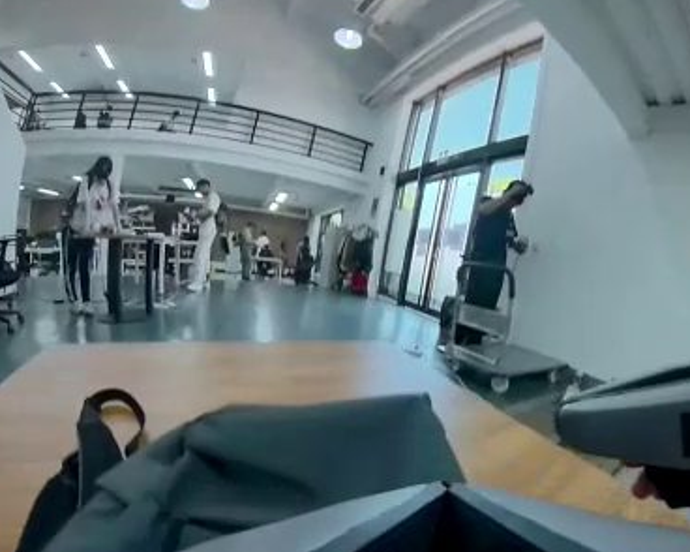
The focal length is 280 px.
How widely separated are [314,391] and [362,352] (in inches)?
11.80

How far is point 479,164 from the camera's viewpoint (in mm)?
3832

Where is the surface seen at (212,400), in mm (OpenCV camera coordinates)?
(-259, 217, 507)

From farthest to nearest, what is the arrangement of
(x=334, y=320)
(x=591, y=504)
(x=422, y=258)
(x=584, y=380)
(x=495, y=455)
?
(x=422, y=258) > (x=334, y=320) > (x=584, y=380) > (x=495, y=455) > (x=591, y=504)

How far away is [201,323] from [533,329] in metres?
3.382

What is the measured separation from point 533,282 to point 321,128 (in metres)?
5.598

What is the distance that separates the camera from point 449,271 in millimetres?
4213

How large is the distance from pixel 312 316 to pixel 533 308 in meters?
2.680

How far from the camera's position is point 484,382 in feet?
6.088

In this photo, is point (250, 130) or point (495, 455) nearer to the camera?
point (495, 455)

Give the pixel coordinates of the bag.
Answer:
[250, 451]

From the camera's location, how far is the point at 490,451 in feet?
1.191

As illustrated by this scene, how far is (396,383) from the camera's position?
634mm

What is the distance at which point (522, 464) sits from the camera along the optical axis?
318 millimetres

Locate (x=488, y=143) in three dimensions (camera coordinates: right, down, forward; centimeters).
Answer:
(190.0, -201.0, 367.4)

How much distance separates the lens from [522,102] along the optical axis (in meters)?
3.240

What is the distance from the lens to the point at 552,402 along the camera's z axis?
1503 millimetres

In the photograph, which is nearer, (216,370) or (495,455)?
(495,455)
